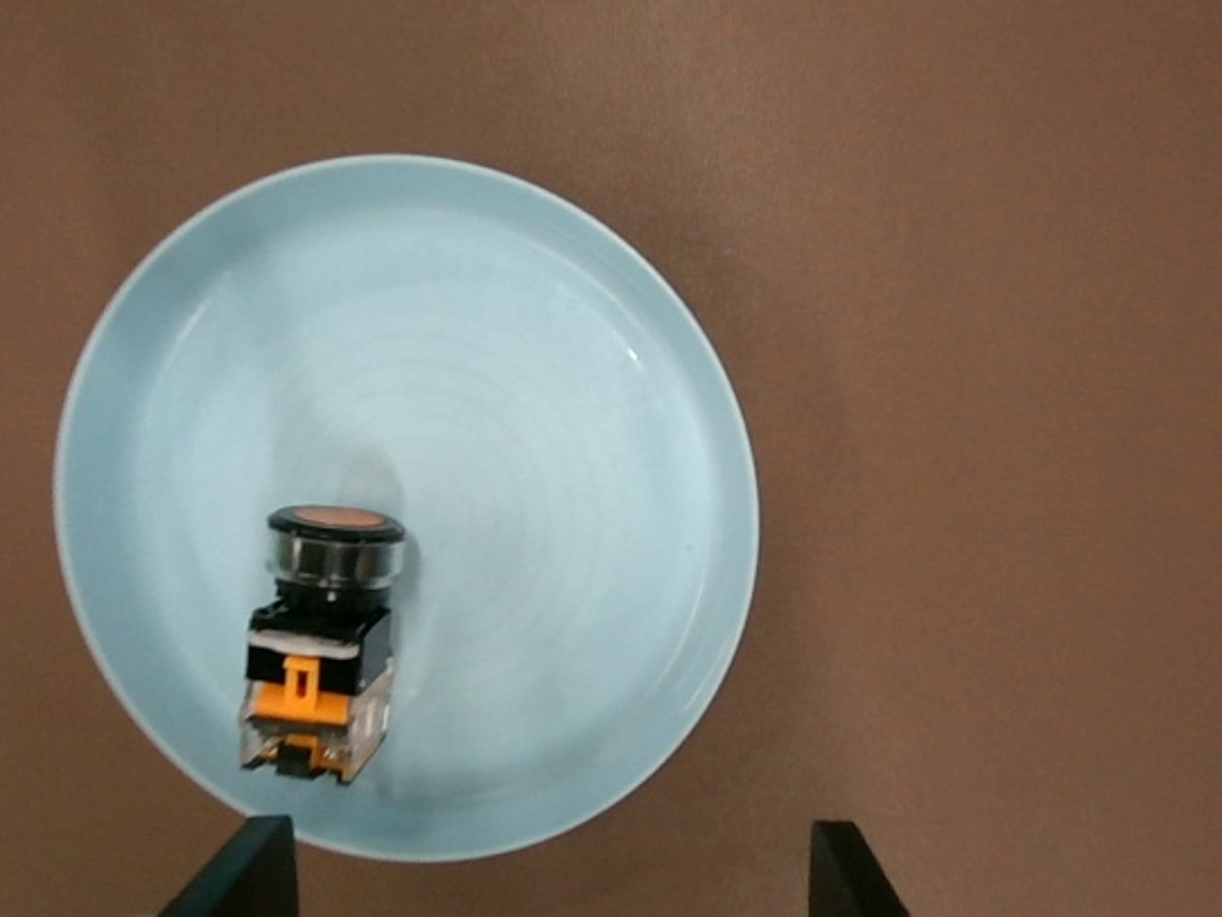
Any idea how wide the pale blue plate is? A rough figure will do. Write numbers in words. One hundred eighty-six millimetres
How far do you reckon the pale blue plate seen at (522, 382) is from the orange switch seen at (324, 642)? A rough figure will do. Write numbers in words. Eighty-five millimetres
